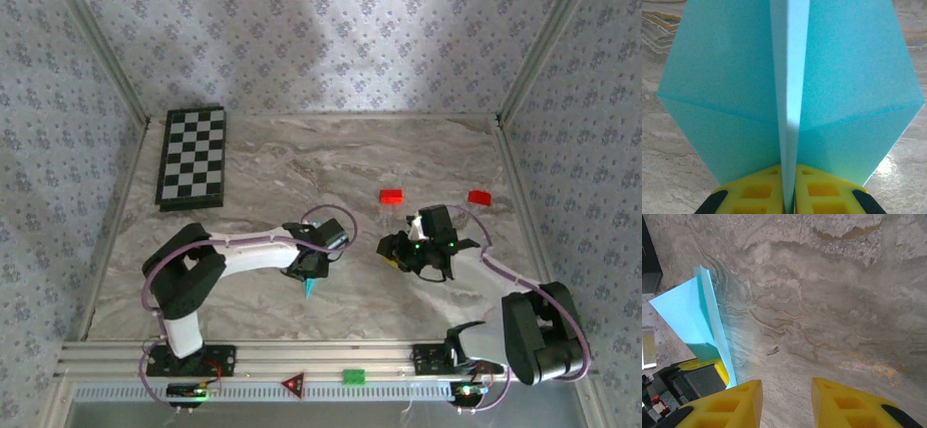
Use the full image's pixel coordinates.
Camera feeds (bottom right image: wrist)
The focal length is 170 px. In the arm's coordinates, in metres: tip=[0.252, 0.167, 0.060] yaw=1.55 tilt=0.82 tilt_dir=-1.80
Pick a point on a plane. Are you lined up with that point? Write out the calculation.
Plane: pixel (686, 316)
Spot straight below the gripper: (833, 357)
Gap right in the picture ≈ -0.164 m
Gap up in the picture ≈ 0.010 m
Picture right, in the arm's axes = (cos(yaw), sin(yaw)) = (cos(1.55), sin(1.55)) = (0.021, 1.000)
Picture up, in the arm's axes = (-sin(yaw), cos(yaw)) = (-1.000, 0.021)
Move = gap right × picture right + gap up × picture up = -0.164 × (0.021, 1.000) + 0.010 × (-1.000, 0.021) = (-0.013, -0.164) m
New position = tip + move = (0.252, 0.167) + (-0.013, -0.164) = (0.239, 0.003) m
Length of the move = √((-0.013)² + (-0.164)²) = 0.165 m
Lined up (within 0.02 m)? 0.165 ≥ 0.02, so no
